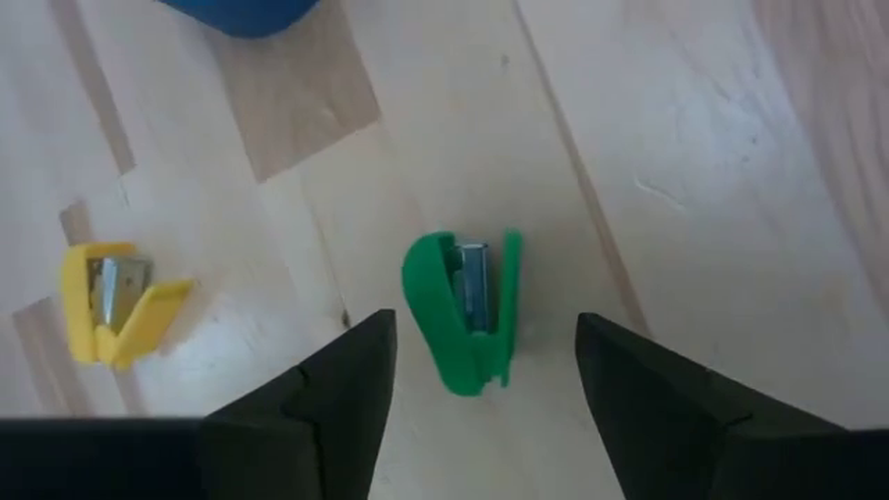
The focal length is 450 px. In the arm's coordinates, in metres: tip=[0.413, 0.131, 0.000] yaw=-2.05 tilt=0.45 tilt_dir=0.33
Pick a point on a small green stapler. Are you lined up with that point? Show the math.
Small green stapler: at (466, 311)
Where the gripper would land: (488, 329)
Error right in the image ~ -0.005 m
Error up in the image ~ 0.004 m
Image right, in the arm's axes = (cos(yaw), sin(yaw)) = (cos(-2.05), sin(-2.05)) = (-0.461, -0.887)
Image up, in the arm's axes = (-sin(yaw), cos(yaw)) = (0.887, -0.461)
Move = error right * image right + error up * image up = -0.005 * (-0.461, -0.887) + 0.004 * (0.887, -0.461) = (0.006, 0.003) m
New position = tip + move = (0.413, 0.131) + (0.006, 0.003) = (0.419, 0.134) m
Length of the move = sqrt(0.006**2 + 0.003**2) = 0.007 m
Lined up (within 0.02 m)? 0.007 < 0.02, so yes
